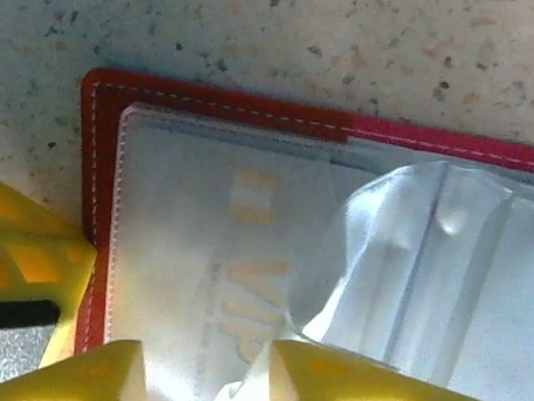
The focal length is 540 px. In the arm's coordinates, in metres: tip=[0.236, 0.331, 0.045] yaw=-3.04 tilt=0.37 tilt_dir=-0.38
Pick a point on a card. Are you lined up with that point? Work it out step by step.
Card: pixel (224, 291)
Going straight down, the gripper lands at: (245, 291)
Gap right in the image ≈ -0.005 m
Gap up in the image ≈ -0.001 m
Image right, in the arm's axes = (cos(yaw), sin(yaw)) = (cos(-3.04), sin(-3.04)) = (-0.995, -0.101)
Image up, in the arm's axes = (-sin(yaw), cos(yaw)) = (0.101, -0.995)
Move = gap right × image right + gap up × image up = -0.005 × (-0.995, -0.101) + (-0.001) × (0.101, -0.995) = (0.005, 0.002) m
Goal = tip + move = (0.236, 0.331) + (0.005, 0.002) = (0.241, 0.333) m
Distance to move = √(0.005² + 0.002²) = 0.005 m
Lined up (within 0.02 m)? 0.005 < 0.02, so yes
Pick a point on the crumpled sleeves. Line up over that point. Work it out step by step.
Crumpled sleeves: pixel (471, 245)
Going straight down, the gripper lands at: (245, 291)
Gap right in the image ≈ 0.043 m
Gap up in the image ≈ 0.017 m
Image right, in the arm's axes = (cos(yaw), sin(yaw)) = (cos(-3.04), sin(-3.04)) = (-0.995, -0.101)
Image up, in the arm's axes = (-sin(yaw), cos(yaw)) = (0.101, -0.995)
Move = gap right × image right + gap up × image up = 0.043 × (-0.995, -0.101) + 0.017 × (0.101, -0.995) = (-0.041, -0.021) m
Goal = tip + move = (0.236, 0.331) + (-0.041, -0.021) = (0.195, 0.310) m
Distance to move = √((-0.041)² + (-0.021)²) = 0.046 m
Lined up already (within 0.02 m)? 0.046 ≥ 0.02, so no
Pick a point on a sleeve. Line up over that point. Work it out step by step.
Sleeve: pixel (169, 201)
Going straight down, the gripper lands at: (245, 291)
Gap right in the image ≈ -0.018 m
Gap up in the image ≈ 0.018 m
Image right, in the arm's axes = (cos(yaw), sin(yaw)) = (cos(-3.04), sin(-3.04)) = (-0.995, -0.101)
Image up, in the arm's axes = (-sin(yaw), cos(yaw)) = (0.101, -0.995)
Move = gap right × image right + gap up × image up = -0.018 × (-0.995, -0.101) + 0.018 × (0.101, -0.995) = (0.020, -0.016) m
Goal = tip + move = (0.236, 0.331) + (0.020, -0.016) = (0.256, 0.315) m
Distance to move = √(0.020² + (-0.016)²) = 0.026 m
Lined up already (within 0.02 m)? 0.026 ≥ 0.02, so no
